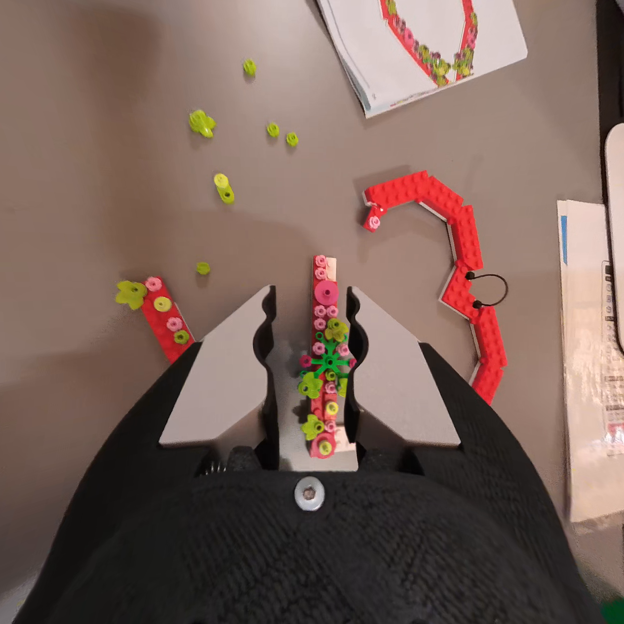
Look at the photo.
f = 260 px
the instruction booklet at pixel <422, 50> or the straight red Lego strip at pixel <324, 314> in front: straight red Lego strip
the point at <366, 356> or the point at <42, 462> in front: point at <366, 356>
the point at <201, 108> or the point at <618, 257> in front: point at <201, 108>
the point at <511, 239> or the point at <443, 370> in front: point at <443, 370>
